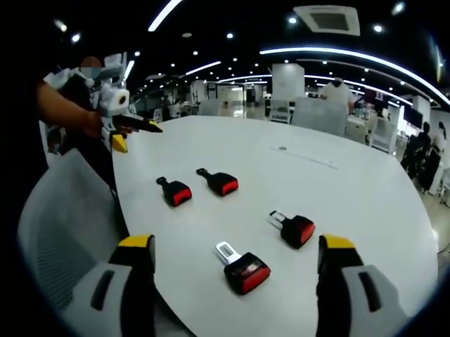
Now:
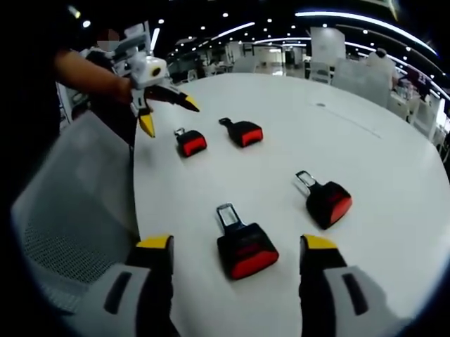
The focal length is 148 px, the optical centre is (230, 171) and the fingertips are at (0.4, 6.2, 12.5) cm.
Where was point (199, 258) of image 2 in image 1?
[210, 284]
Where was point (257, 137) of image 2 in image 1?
[234, 187]
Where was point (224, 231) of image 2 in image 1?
[226, 262]
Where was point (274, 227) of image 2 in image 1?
[261, 254]
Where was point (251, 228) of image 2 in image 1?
[246, 256]
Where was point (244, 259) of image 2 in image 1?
[248, 277]
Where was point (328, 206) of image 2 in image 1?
[297, 233]
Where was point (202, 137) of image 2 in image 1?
[188, 189]
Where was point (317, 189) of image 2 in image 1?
[287, 222]
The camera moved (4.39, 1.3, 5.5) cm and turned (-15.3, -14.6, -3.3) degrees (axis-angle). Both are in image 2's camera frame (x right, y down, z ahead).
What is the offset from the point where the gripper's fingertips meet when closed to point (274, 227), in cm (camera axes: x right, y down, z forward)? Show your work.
Match in image 1: (261, 254)
Lens distortion: noticeable, but triangulation still works here
With the camera's turn undone = (261, 254) rotated by (15.3, 14.6, 3.3) degrees = (294, 215)
Parallax in x = 294 - 274 = 20 px
Pixels from centre = 294 - 230 = 64 px
Depth = (focal length * move right - pixels from centre * move ahead) / parallax = (148 * 4.39 - 64 * 5.5) / 20 = (649.72 - 352) / 20 = 297.72 / 20 = 14.9 cm
Right of the camera: about 4.9 cm
Down from the camera: about 6.1 cm
Offset = (right, down, depth) - fingertips = (4.9, 6.1, 14.9) - (0.4, 6.2, 12.5) = (4.5, -0.1, 2.4) cm
Would closing now pinch that exact spot? no
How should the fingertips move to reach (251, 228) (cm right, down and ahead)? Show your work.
Match in image 1: (246, 256)
Lens distortion: noticeable, but triangulation still works here
With the camera's turn undone = (246, 256) rotated by (15.3, 14.6, 3.3) degrees = (279, 214)
Parallax in x = 279 - 251 = 28 px
Pixels from centre = 279 - 230 = 49 px
Depth = (focal length * move right - pixels from centre * move ahead) / parallax = (148 * 4.39 - 49 * 5.5) / 28 = (649.72 - 269.5) / 28 = 380.22 / 28 = 13.6 cm
Right of the camera: about 2.1 cm
Down from the camera: about 5.5 cm
Offset = (right, down, depth) - fingertips = (2.1, 5.5, 13.6) - (0.4, 6.2, 12.5) = (1.7, -0.7, 1.1) cm
Would closing now pinch that exact spot? maybe
